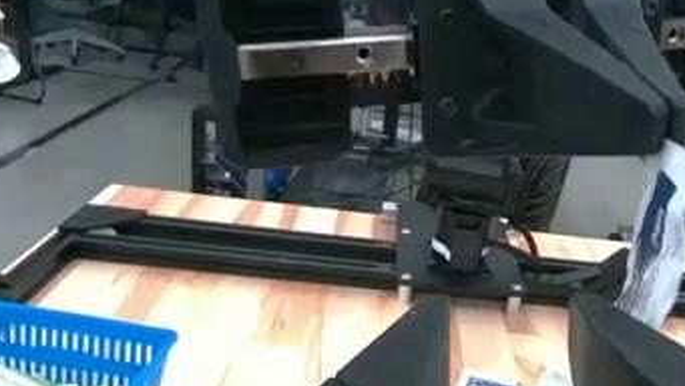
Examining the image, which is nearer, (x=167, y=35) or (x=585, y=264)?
(x=585, y=264)

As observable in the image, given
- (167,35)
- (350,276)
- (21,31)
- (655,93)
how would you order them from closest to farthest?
(655,93), (350,276), (21,31), (167,35)

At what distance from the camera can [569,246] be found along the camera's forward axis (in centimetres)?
73.8

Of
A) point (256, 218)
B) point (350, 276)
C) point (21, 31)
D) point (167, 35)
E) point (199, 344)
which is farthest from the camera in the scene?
point (167, 35)

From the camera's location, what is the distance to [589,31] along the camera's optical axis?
0.16 meters

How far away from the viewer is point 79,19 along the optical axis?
486.5 cm

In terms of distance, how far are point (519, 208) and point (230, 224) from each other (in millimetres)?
298

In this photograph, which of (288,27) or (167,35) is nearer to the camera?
(288,27)

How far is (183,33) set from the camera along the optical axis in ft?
16.16

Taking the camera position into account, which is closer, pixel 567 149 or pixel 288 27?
pixel 567 149

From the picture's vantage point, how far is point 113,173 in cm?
323.4

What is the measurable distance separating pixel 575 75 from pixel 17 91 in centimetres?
465.0

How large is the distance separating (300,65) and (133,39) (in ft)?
16.73

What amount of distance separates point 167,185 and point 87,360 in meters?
2.77

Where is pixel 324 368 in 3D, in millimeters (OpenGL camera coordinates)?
(-12, -136, -508)

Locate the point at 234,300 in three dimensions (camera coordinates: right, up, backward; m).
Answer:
(-0.092, -0.095, -0.596)

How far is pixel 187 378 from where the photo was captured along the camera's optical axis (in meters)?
0.49

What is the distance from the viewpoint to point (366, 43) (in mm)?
189

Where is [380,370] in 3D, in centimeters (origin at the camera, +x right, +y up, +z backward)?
(0.5, -2.1, -7.6)

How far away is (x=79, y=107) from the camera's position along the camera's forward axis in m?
4.18

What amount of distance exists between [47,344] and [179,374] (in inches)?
3.47

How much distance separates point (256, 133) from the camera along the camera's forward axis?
200 mm

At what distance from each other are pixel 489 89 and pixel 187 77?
514.6 centimetres
